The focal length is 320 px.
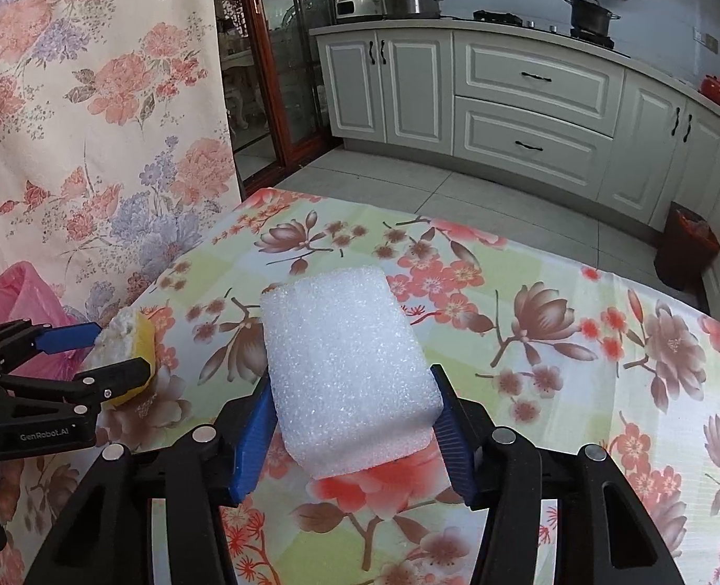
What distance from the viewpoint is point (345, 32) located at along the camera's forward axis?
123.2 centimetres

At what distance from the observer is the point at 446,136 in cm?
139.2

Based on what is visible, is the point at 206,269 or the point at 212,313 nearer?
the point at 212,313

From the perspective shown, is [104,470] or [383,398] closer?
[104,470]

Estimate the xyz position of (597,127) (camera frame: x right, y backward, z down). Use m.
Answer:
(0.963, -0.913, -0.663)

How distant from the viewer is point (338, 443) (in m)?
0.091

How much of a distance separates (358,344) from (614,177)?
149.2cm

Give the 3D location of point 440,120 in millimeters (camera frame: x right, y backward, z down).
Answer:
(383, -1348, -818)

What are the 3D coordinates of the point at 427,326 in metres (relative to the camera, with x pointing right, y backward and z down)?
(0.043, -0.200, 0.021)

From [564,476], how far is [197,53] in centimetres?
62.3

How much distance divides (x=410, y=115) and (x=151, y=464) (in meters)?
1.668

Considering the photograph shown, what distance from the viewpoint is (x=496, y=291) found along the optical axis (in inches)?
8.30

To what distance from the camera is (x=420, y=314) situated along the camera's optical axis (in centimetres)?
20.7

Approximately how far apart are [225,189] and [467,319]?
51.4 centimetres

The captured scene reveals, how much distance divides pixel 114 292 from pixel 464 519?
553 mm

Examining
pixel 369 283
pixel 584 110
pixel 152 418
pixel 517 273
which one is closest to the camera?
pixel 369 283

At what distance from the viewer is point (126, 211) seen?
397 millimetres

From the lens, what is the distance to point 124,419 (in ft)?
0.559

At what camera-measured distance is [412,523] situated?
4.84 inches

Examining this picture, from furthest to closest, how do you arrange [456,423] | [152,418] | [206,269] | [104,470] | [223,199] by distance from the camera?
[223,199] → [206,269] → [152,418] → [456,423] → [104,470]

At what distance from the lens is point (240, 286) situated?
24.4 cm

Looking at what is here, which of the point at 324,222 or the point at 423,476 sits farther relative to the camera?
the point at 324,222

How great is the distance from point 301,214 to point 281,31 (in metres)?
1.865
